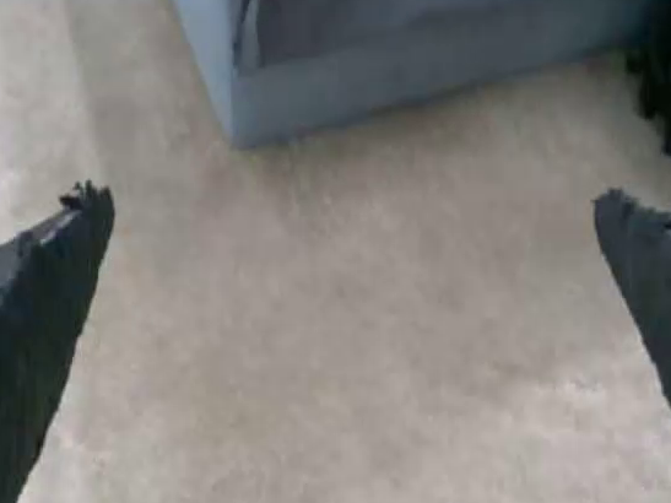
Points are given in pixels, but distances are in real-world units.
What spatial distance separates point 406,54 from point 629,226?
1.631 feet

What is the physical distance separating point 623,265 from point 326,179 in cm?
46.6

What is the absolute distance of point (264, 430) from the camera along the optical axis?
1.431ft

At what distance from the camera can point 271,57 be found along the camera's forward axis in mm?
455

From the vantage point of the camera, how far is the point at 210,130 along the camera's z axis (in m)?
0.595

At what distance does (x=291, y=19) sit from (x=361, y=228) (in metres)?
0.166

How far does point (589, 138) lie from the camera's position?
65.1cm

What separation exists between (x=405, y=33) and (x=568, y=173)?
202mm

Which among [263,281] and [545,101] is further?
[545,101]

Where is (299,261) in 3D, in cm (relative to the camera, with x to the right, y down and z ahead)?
(-3.1, 0.6, 52.1)

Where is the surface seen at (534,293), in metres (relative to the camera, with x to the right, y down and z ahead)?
(0.172, 0.027, 0.529)

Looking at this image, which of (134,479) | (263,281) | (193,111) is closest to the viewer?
(134,479)

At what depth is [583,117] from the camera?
667 millimetres

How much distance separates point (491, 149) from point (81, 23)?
471 millimetres

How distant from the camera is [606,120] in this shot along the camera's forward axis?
26.35 inches

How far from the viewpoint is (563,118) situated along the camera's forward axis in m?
0.664

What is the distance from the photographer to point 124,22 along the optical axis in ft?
2.228

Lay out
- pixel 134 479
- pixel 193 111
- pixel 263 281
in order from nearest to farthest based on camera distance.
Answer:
pixel 134 479
pixel 263 281
pixel 193 111

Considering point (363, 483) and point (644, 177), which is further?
point (644, 177)

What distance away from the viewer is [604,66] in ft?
2.364

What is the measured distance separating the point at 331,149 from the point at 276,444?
0.251 metres

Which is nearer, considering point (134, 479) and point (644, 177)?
point (134, 479)

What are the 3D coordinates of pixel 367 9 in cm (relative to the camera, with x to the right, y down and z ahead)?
(2.5, -14.7, 47.5)
